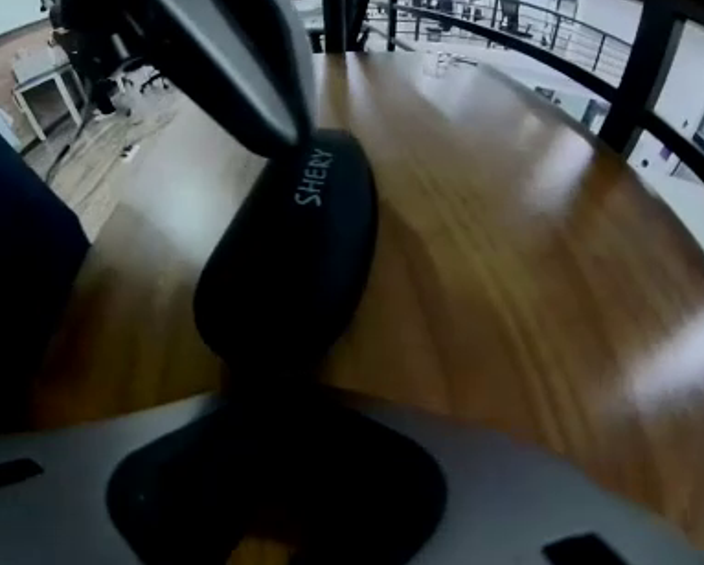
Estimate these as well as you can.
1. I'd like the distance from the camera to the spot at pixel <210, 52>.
Around 2.6 inches.
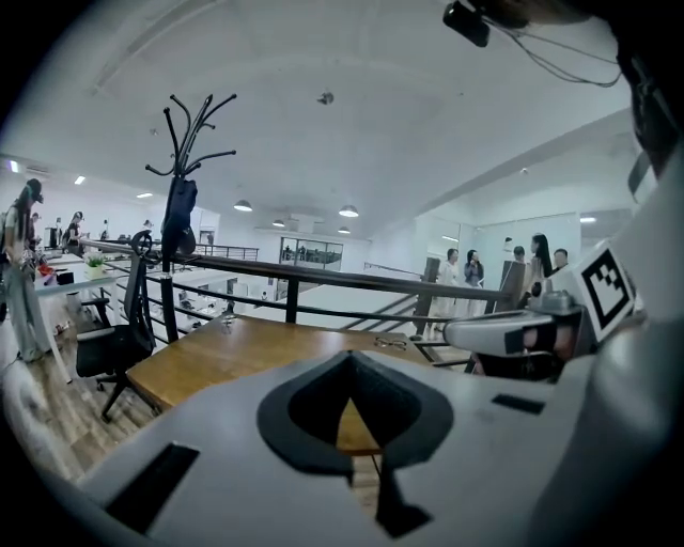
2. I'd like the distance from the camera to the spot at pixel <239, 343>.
Around 20.9 inches.
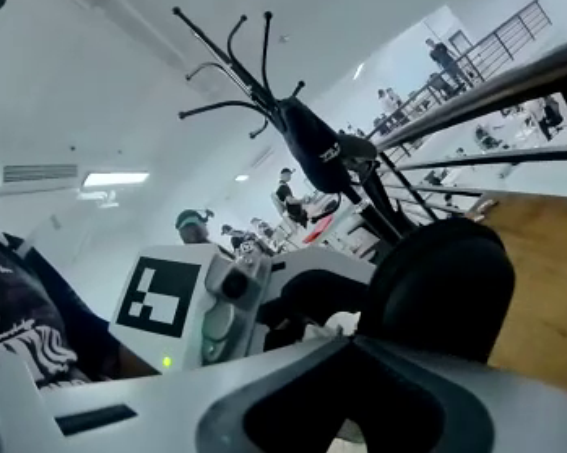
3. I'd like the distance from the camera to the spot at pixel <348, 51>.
Around 147.8 inches.
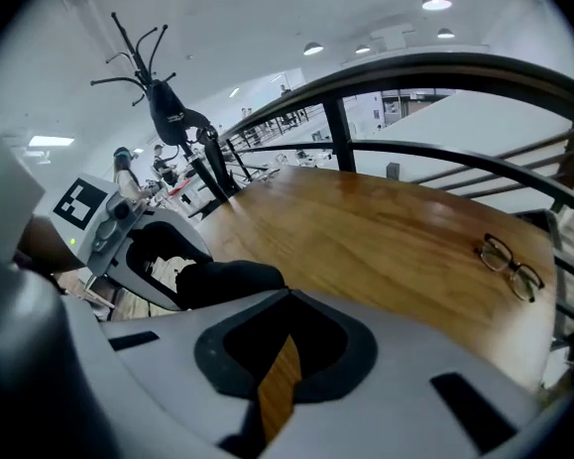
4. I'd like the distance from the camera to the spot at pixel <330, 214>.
Around 13.5 inches.
